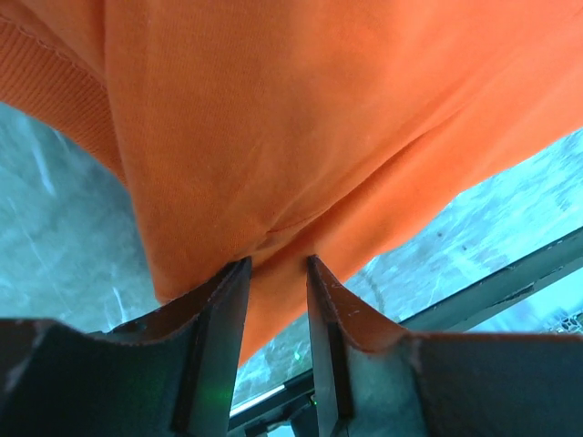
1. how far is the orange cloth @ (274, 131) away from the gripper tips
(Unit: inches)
2.5
